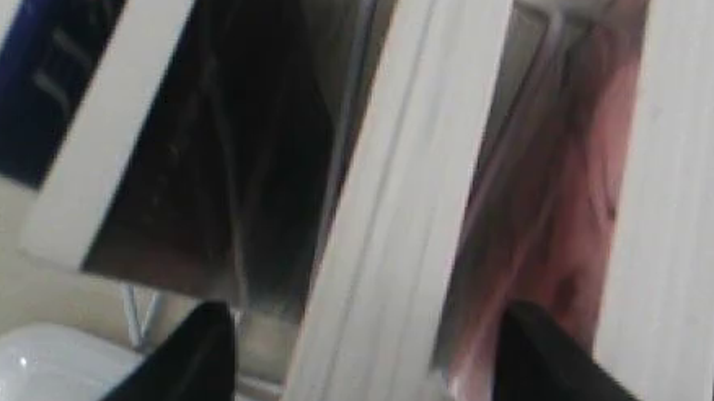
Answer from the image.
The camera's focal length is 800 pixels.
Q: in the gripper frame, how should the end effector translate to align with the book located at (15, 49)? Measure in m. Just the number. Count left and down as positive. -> (0.056, -0.042)
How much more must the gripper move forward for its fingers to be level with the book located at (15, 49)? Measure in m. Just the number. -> 0.024
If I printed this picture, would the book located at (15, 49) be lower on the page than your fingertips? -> no
